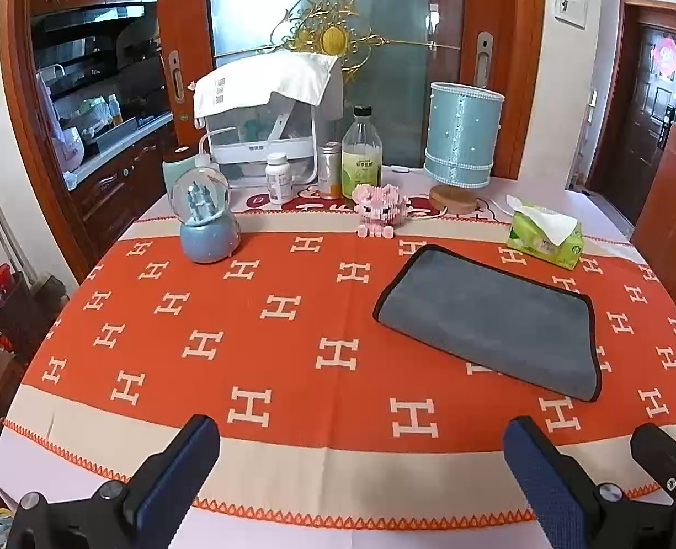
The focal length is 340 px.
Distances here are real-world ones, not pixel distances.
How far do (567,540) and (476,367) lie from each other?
0.329 m

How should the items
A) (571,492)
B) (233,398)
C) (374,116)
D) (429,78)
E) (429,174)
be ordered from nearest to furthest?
(571,492), (233,398), (429,174), (429,78), (374,116)

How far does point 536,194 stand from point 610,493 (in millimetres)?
848

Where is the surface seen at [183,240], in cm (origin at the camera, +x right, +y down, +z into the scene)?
(-25.1, -6.2, 51.4)

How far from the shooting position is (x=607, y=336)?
37.8 centimetres

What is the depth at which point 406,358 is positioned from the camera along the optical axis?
376mm

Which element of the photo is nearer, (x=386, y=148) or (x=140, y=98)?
(x=386, y=148)

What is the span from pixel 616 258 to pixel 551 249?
0.213 meters

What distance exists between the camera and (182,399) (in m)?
0.341

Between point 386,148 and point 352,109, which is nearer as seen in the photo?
point 352,109

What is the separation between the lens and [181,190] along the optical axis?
472 mm

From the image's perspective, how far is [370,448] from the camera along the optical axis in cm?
29.4

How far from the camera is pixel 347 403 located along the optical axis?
1.097ft

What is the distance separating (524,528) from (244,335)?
38.6 cm

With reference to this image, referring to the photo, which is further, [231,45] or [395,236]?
[231,45]

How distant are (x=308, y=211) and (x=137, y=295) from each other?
1.155ft

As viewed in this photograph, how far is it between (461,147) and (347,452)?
51.7 cm

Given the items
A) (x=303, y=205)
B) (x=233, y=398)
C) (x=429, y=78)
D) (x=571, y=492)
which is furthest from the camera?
(x=429, y=78)

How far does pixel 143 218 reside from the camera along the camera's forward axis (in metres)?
0.705

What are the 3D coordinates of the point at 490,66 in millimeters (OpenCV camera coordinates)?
(351, -520, 650)

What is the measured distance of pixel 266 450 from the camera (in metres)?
0.295

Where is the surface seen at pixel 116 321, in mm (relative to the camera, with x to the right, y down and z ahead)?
(-346, 60, 445)

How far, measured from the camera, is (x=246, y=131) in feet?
2.295
